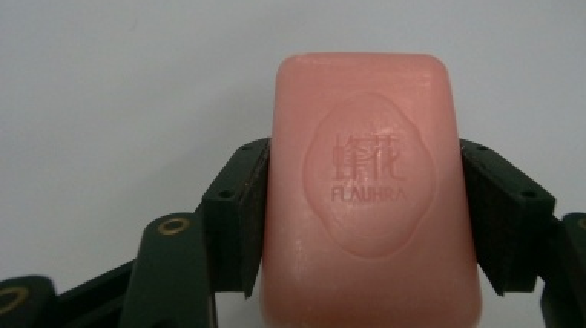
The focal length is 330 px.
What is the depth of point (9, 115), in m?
0.140
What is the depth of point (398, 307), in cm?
7.1
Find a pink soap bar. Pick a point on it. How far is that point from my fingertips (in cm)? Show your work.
Where the fingertips would meet: at (353, 166), depth: about 11.4 cm
Pink soap bar: at (368, 262), depth: about 7.4 cm
Forward = object depth - fingertip depth = 7.4 - 11.4 = -4.0 cm
Right of the fingertips: about 0.0 cm
Down from the fingertips: about 1.9 cm
Straight-line distance = sqrt(forward^2 + right^2 + down^2) = sqrt((-4.0)^2 + 0.0^2 + 1.9^2) = 4.4 cm
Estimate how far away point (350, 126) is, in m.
0.083
